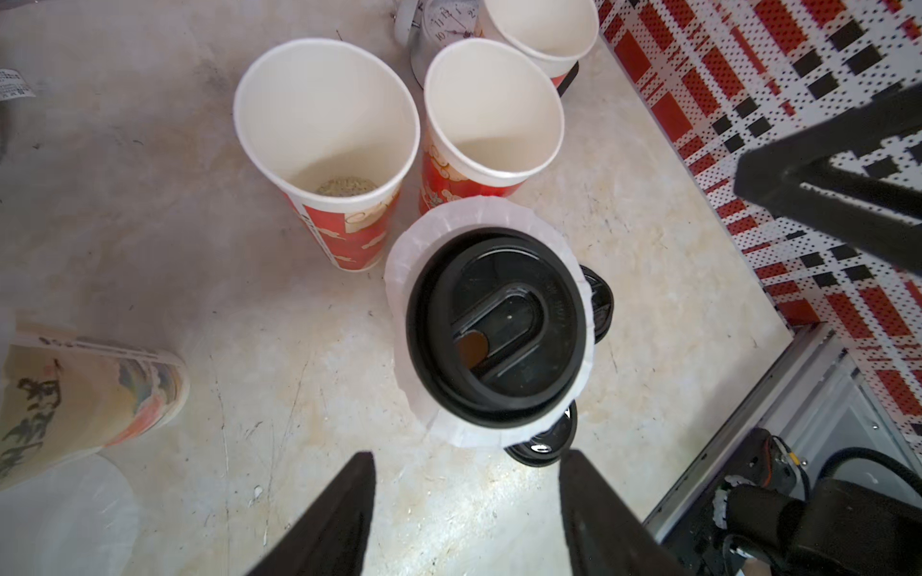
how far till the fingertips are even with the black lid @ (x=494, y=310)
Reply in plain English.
Along the gripper's pointing direction, the black lid @ (x=494, y=310) lies ahead of the fingertips by 6 centimeters.
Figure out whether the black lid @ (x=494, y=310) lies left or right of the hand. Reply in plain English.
Relative to the end effector, the black lid @ (x=494, y=310) falls on the right.
